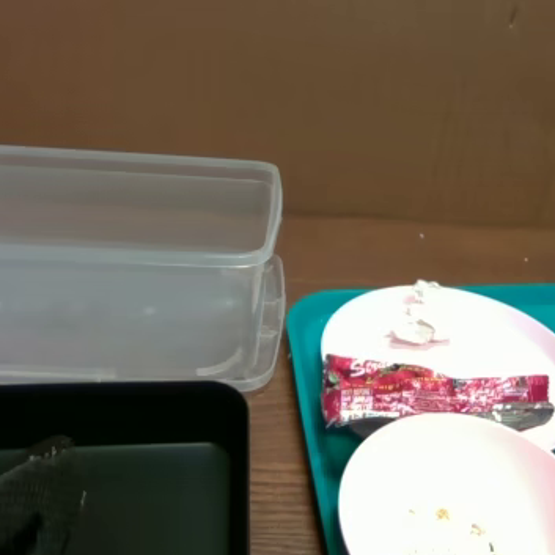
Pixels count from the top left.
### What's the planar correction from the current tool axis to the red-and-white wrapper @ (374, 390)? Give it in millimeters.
27 millimeters to the right; 111 millimeters down

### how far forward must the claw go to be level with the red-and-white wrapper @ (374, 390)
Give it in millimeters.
roughly 166 millimeters

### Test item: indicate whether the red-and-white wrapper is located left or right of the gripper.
right

